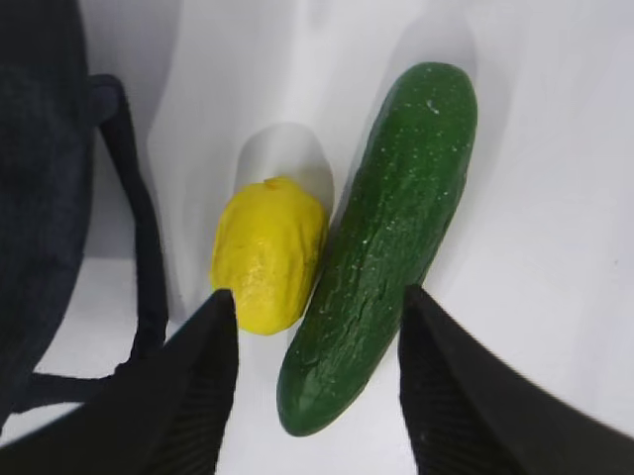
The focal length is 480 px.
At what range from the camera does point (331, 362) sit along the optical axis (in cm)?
20.7

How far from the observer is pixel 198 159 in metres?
0.26

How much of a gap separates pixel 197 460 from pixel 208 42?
203 millimetres

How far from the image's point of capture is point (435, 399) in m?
0.09

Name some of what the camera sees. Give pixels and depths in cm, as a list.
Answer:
- lemon [267,253]: 20.7 cm
- cucumber [396,227]: 19.6 cm

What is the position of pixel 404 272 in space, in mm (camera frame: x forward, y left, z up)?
(201, -35, -22)

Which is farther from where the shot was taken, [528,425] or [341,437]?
[341,437]

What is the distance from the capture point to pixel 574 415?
2.74 inches

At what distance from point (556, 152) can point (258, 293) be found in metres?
0.14

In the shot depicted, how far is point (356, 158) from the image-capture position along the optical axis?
23.4cm

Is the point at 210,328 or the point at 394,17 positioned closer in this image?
the point at 210,328

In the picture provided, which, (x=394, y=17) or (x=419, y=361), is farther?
(x=394, y=17)

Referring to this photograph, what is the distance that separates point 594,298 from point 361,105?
139mm

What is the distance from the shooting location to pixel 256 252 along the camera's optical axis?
207 mm

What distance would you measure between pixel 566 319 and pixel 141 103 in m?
0.23

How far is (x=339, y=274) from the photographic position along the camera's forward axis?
207 mm

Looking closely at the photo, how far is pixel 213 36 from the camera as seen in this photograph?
0.778ft

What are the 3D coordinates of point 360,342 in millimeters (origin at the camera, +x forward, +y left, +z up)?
(205, -17, -52)
